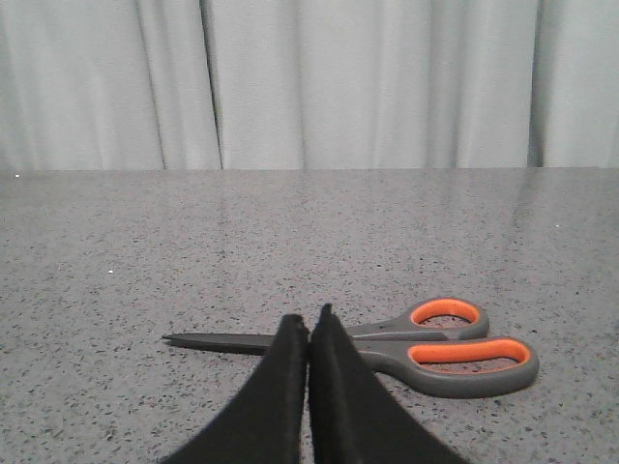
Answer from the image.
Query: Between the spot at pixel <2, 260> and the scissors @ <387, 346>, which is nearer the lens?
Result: The scissors @ <387, 346>
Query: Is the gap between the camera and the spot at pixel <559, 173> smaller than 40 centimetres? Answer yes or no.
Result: No
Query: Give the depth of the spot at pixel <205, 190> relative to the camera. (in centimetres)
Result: Roughly 52.8 centimetres
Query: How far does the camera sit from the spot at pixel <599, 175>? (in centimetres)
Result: Roughly 57.8 centimetres
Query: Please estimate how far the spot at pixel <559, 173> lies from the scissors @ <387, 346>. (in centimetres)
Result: Roughly 43.7 centimetres
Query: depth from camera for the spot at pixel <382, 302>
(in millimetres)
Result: Roughly 317 millimetres
